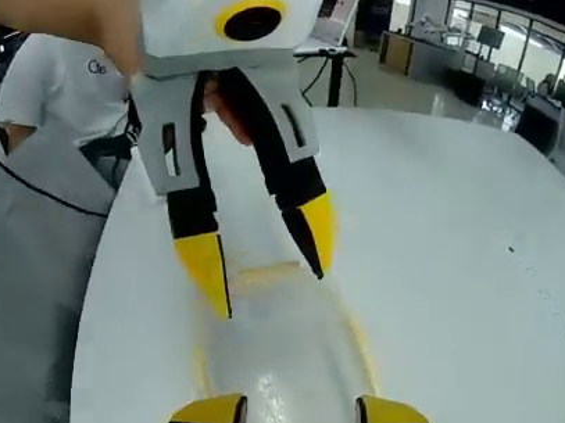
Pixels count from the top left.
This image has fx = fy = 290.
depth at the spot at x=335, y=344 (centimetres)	24.3
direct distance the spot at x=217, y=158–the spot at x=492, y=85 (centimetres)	512.2
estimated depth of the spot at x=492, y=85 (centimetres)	357.8
